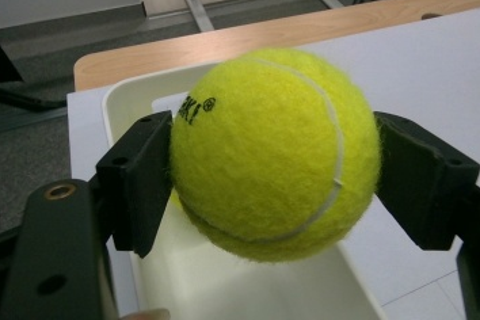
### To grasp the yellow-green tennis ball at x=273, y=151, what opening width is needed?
The estimated width of the yellow-green tennis ball at x=273, y=151 is 54 mm.

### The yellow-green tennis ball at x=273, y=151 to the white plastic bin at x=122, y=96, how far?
The distance separating the yellow-green tennis ball at x=273, y=151 and the white plastic bin at x=122, y=96 is roughly 178 mm.

